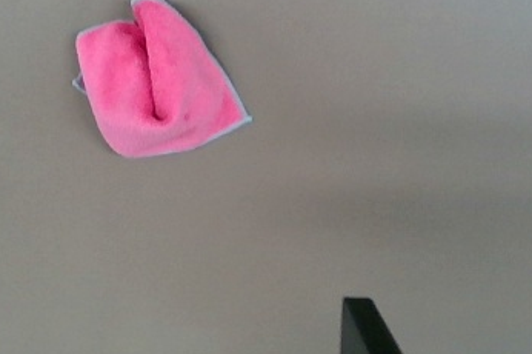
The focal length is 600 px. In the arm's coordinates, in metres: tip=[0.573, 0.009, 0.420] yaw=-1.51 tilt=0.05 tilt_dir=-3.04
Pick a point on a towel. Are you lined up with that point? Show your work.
Towel: at (157, 90)
Spot straight below the gripper: (194, 90)
Offset right in the picture ~ -0.031 m
Offset up in the picture ~ 0.003 m
Picture right, in the arm's axes = (cos(yaw), sin(yaw)) = (cos(-1.51), sin(-1.51)) = (0.061, -0.998)
Picture up, in the arm's axes = (-sin(yaw), cos(yaw)) = (0.998, 0.061)
Move = offset right * picture right + offset up * picture up = -0.031 * (0.061, -0.998) + 0.003 * (0.998, 0.061) = (0.001, 0.031) m
New position = tip + move = (0.573, 0.009) + (0.001, 0.031) = (0.574, 0.040) m
Length of the move = sqrt(0.001**2 + 0.031**2) = 0.031 m
Lined up (within 0.02 m)? 0.031 >= 0.02, so no
